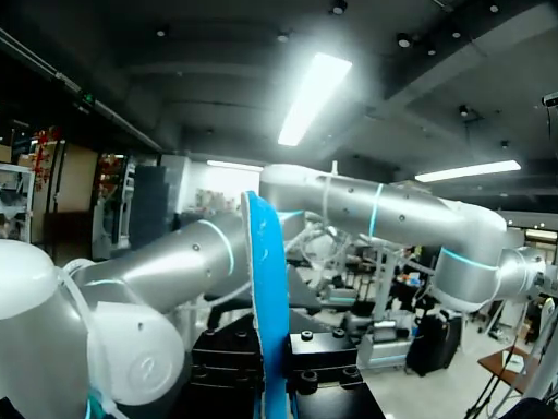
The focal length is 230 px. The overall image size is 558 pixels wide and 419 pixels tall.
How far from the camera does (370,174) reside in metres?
4.705

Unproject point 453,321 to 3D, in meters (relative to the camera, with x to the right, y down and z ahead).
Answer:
(1.572, 0.943, 1.425)

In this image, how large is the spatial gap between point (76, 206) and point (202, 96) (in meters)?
2.944

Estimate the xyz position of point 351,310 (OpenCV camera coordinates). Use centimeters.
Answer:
(76.9, 104.3, 217.0)

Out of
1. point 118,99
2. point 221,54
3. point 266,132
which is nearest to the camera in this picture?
point 221,54

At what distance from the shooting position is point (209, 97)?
126.09 inches

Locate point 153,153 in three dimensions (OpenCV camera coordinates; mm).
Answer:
(-2739, -1285, 4428)

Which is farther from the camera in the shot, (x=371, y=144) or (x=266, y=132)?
(x=266, y=132)

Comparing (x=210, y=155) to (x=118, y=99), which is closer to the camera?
(x=118, y=99)

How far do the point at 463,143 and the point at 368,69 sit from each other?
1.831 meters

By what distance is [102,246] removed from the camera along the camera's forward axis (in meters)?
3.225

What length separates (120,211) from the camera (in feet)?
11.115

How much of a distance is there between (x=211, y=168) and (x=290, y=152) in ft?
5.760

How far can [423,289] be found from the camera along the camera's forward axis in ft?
5.856

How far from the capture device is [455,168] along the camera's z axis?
2783 millimetres

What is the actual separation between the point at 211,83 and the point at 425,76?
8.630 feet

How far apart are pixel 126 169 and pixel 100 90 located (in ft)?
5.647

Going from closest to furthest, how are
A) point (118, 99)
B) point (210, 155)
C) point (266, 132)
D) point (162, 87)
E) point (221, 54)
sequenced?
point (221, 54), point (118, 99), point (162, 87), point (266, 132), point (210, 155)

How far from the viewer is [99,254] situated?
10.393ft

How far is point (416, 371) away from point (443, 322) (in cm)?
52.8

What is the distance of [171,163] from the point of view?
15.536 ft

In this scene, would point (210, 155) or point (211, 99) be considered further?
point (210, 155)

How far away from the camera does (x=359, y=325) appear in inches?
78.64
